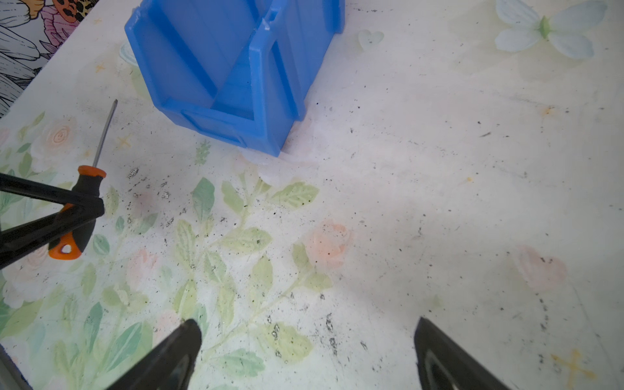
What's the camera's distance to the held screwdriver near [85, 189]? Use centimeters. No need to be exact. 20 cm
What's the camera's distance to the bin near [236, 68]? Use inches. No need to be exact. 12 in
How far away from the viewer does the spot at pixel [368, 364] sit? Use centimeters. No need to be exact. 18 cm
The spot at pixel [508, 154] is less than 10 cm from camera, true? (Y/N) N
